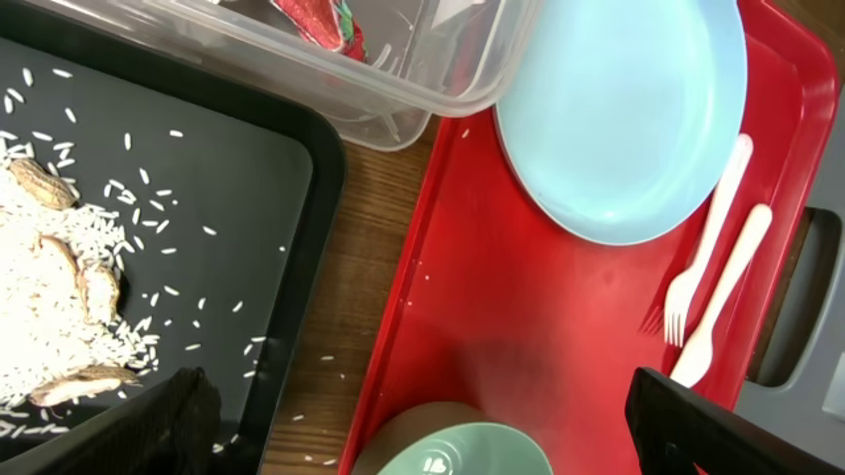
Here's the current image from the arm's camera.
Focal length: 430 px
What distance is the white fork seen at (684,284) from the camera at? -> around 30 centimeters
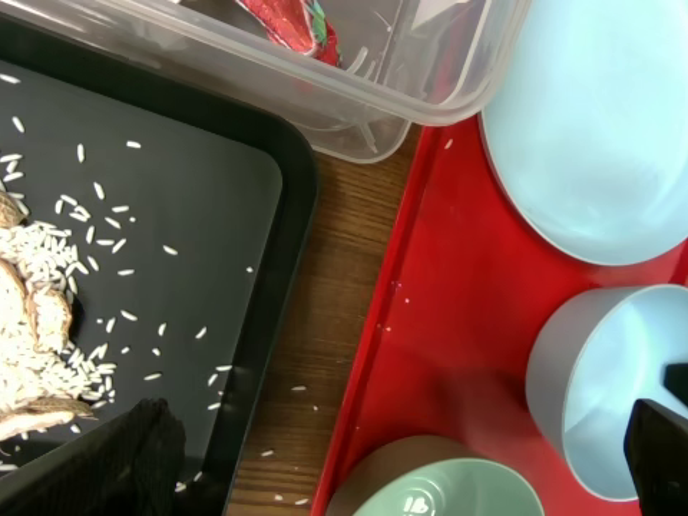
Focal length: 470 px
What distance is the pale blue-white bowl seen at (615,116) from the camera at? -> around 27 centimeters
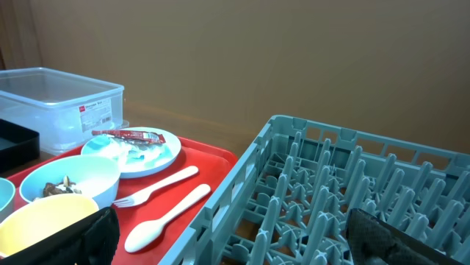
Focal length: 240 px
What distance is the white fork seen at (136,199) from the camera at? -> around 36 centimeters
